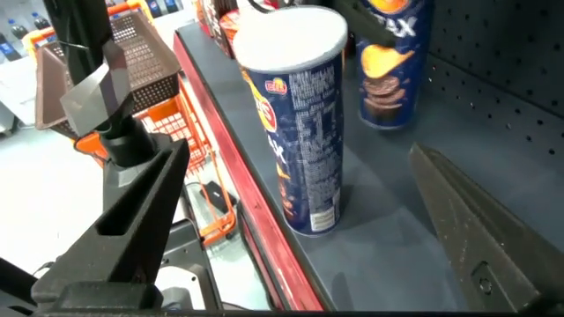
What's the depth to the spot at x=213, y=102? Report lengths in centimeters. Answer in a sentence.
From the look of it, the spot at x=213, y=102 is 48.6 cm from the camera.

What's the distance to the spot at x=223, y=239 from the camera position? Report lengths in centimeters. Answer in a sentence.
The distance from the camera to the spot at x=223, y=239 is 126.6 cm.

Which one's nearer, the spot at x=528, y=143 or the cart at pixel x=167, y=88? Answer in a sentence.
Of the cart at pixel x=167, y=88 and the spot at x=528, y=143, the one nearer the lens is the spot at x=528, y=143.

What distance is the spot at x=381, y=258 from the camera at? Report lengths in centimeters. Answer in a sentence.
The spot at x=381, y=258 is at a depth of 27.9 cm.

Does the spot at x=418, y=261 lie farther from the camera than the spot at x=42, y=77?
no

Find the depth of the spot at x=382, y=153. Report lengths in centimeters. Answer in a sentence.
From the viewpoint of this photo, the spot at x=382, y=153 is 36.1 cm away.

